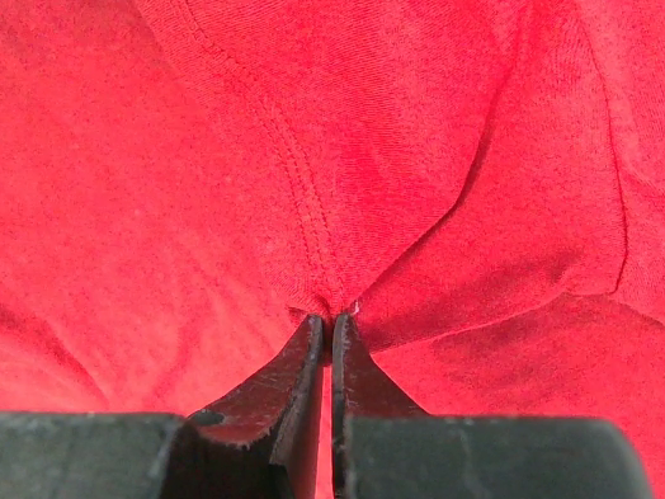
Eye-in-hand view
[request] Tell me how far into the scene point x=542, y=188 sits, measured from the camera. In centimetres, please. Roughly is fine.
[reply] 16 centimeters
[request] Calculate the distance from point x=286, y=219 to point x=471, y=122. In centimetres, please. Roughly is fine.
[reply] 7 centimeters
[request] So how far away from us is point x=286, y=219 in this picture? In centimetres, please. Roughly is fine.
[reply] 16 centimeters
[request] Measure the straight-line distance from point x=273, y=51 to point x=449, y=64. In centimetres, please. Roughly is fine.
[reply] 6 centimeters
[request] What's the camera depth reading for point x=519, y=45? In centimetres, please. Roughly is fine.
[reply] 15 centimeters
[request] Give me the range from the camera to point x=471, y=122. In centimetres, please. Roughly is fine.
[reply] 16 centimeters
[request] I'm wondering how far point x=519, y=45 is from point x=542, y=188. In centimetres, please. Roughly is fine.
[reply] 5 centimeters
